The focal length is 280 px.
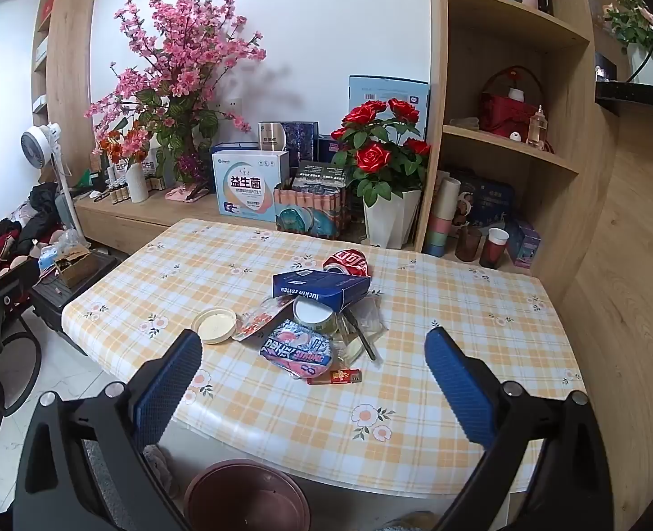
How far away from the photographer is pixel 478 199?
33.63 inches

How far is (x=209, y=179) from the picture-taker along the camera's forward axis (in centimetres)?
113.7

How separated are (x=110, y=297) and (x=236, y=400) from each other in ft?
1.44

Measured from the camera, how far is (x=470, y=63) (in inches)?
25.31

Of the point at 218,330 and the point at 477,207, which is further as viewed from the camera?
the point at 477,207

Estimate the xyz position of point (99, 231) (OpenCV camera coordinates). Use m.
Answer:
(-1.302, -0.183, 1.193)

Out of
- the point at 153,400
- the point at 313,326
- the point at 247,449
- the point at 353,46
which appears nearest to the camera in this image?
the point at 153,400

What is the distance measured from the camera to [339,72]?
84.2 cm

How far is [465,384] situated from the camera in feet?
0.26

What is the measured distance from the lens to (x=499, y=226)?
0.88m

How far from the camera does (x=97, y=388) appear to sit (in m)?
0.75

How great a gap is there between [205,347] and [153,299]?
0.685 feet

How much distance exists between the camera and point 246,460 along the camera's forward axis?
1.525 ft

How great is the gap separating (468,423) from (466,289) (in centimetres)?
61.8

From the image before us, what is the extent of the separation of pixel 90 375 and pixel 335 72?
1578mm

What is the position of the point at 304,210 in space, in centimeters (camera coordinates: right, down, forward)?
(-6.3, -15.9, 78.8)

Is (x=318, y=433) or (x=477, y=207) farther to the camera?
(x=477, y=207)
